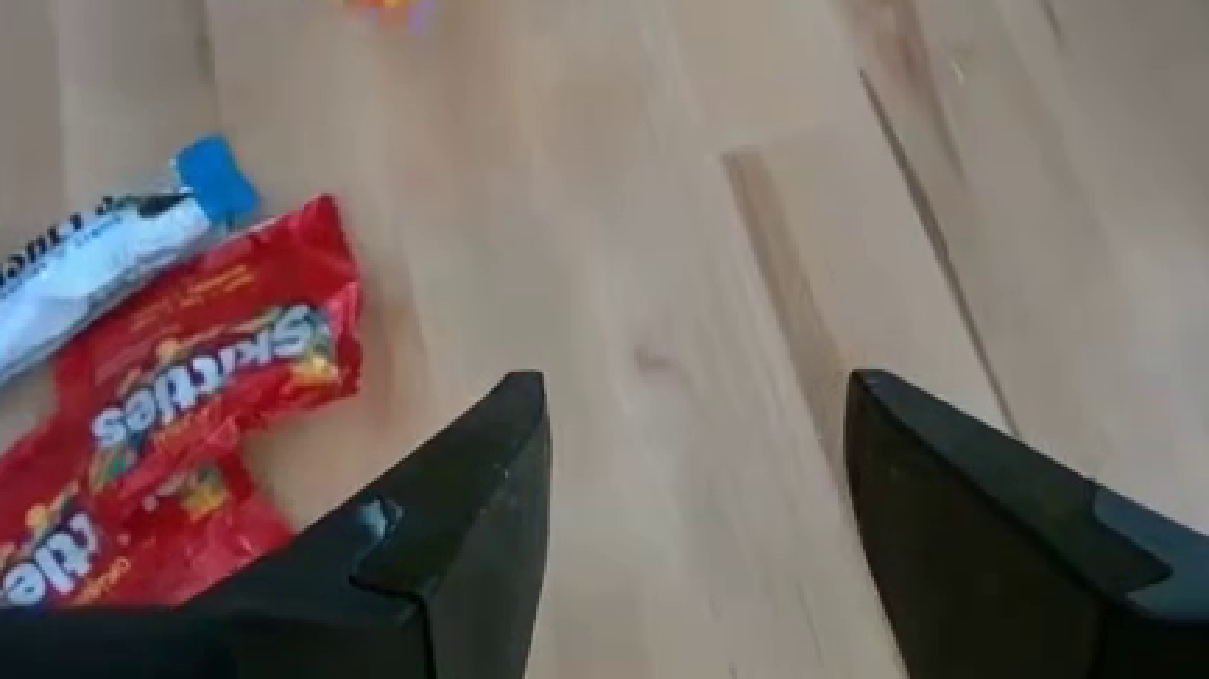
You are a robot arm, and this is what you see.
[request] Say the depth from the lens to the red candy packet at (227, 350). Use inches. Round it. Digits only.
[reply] 8
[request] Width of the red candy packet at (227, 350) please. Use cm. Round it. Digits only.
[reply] 7
